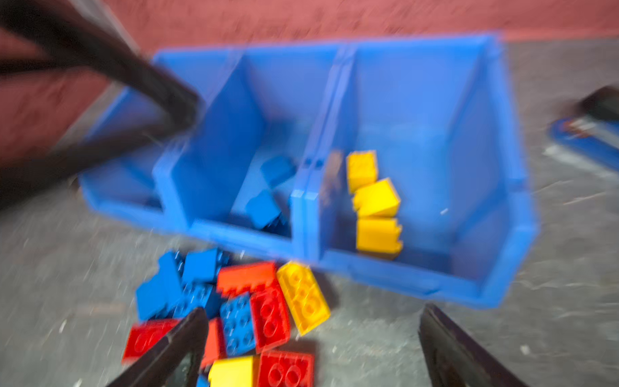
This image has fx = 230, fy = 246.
<question>Is the point at (447, 192) in front of the point at (303, 20), as seen from the camera? True or false?</question>
<answer>True.</answer>
<question>Is the point at (267, 133) in front of the point at (135, 306), as seen from the camera? True or false?</question>
<answer>False.</answer>
<question>Could you estimate how far the point at (373, 300) is from the camera, in m? No need to be exact.</question>
<answer>Approximately 0.24 m.</answer>
<question>The point at (404, 55) — depth, in m? No need to be exact.</question>
<answer>Approximately 0.26 m.</answer>
